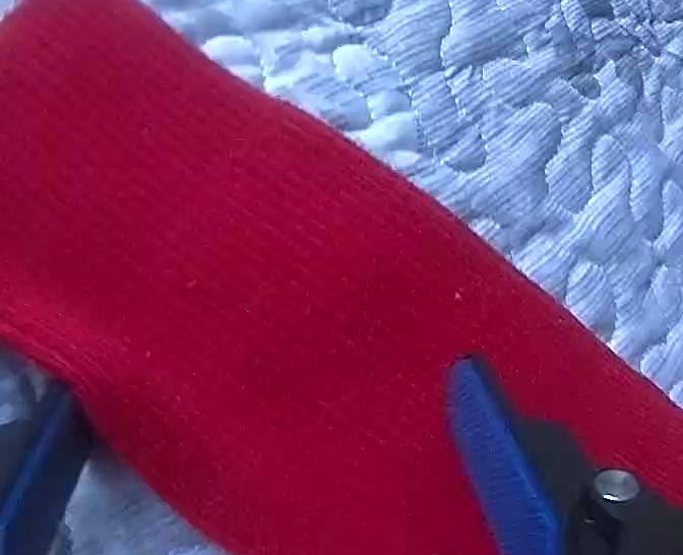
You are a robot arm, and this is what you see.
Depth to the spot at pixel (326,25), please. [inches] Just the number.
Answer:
6.7
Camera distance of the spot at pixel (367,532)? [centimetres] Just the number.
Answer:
13.3
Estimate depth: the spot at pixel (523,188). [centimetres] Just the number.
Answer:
18.5
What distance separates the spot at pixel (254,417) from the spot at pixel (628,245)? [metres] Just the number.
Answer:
0.144
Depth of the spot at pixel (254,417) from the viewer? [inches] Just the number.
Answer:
5.1
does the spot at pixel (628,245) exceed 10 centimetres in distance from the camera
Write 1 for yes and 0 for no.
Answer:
1
